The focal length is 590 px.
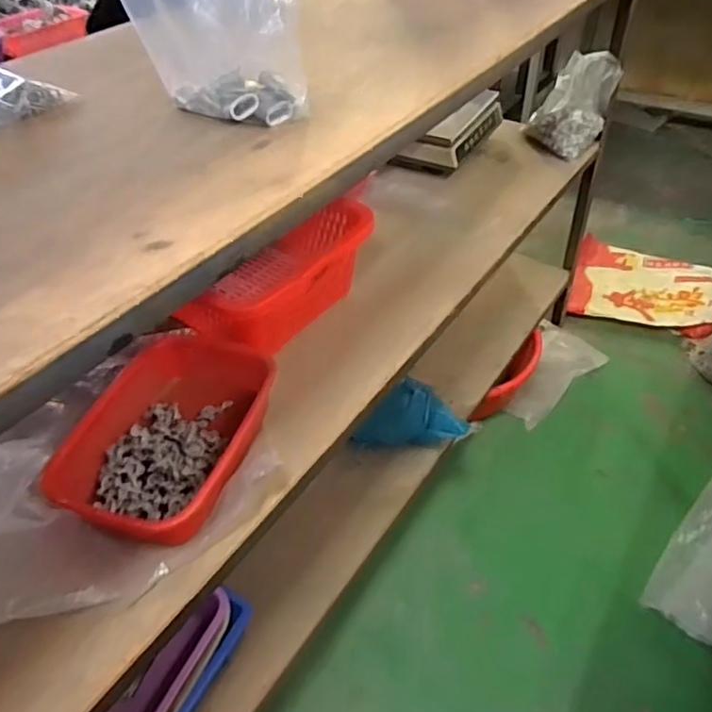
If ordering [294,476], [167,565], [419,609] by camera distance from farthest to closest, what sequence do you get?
[419,609] → [294,476] → [167,565]

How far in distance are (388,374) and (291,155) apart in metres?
0.38

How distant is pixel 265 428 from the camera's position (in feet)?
2.57

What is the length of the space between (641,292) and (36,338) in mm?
1809

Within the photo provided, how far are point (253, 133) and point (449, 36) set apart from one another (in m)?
0.40

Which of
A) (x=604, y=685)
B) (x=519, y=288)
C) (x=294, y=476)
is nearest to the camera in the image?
(x=294, y=476)

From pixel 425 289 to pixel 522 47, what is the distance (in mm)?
396

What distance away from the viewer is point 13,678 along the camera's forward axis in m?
0.59

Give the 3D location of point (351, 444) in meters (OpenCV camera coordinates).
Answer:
(-0.010, 0.180, 1.229)

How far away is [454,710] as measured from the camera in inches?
43.49

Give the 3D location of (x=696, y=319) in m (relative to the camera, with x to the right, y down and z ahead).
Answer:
(0.970, -0.107, 1.722)

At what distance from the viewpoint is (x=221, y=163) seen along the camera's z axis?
0.60 metres

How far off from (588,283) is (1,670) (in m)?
1.78

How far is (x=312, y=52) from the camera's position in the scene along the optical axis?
0.82m

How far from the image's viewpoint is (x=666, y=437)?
1430mm

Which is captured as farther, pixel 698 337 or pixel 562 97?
pixel 698 337

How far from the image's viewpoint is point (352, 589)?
1.22 metres

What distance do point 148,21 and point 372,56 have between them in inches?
12.30

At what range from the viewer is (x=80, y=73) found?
0.80 metres

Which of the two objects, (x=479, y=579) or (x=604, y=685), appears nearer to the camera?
(x=604, y=685)

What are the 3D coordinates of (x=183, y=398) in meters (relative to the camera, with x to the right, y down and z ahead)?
(-0.249, 0.061, 0.854)

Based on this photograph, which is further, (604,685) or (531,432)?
(531,432)

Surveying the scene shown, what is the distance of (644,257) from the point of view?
6.482 ft
